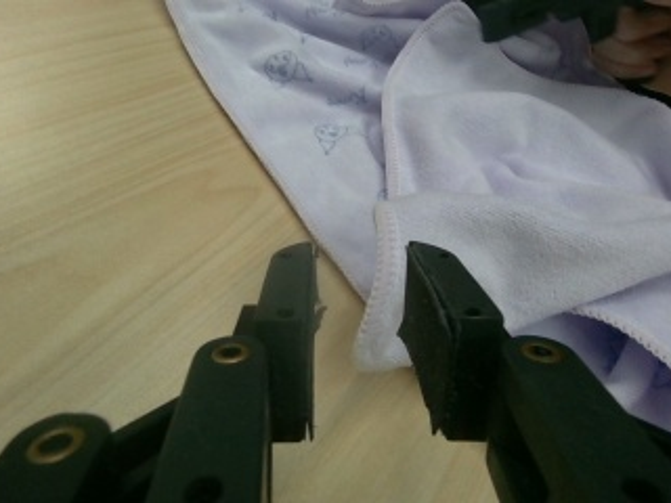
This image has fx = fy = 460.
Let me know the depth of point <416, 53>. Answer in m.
0.291 m.
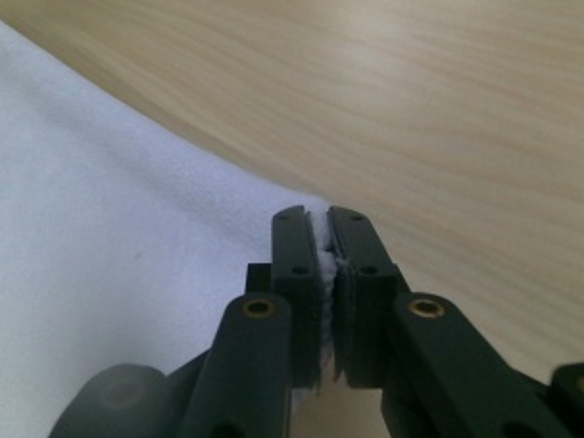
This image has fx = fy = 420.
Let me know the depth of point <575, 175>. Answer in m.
0.173 m.
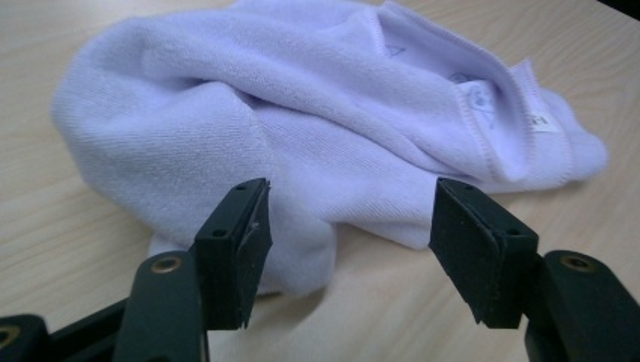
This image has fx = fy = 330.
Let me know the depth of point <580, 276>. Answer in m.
0.062 m.
